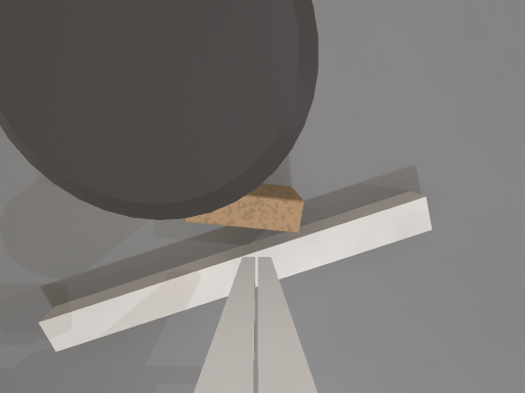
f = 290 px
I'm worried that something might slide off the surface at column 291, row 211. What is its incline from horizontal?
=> 0°.
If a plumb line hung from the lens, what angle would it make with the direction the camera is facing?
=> 14°.
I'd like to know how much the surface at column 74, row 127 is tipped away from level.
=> 0°.
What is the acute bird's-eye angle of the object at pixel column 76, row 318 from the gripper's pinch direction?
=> 18°.
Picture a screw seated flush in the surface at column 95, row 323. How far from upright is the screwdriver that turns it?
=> 0°.
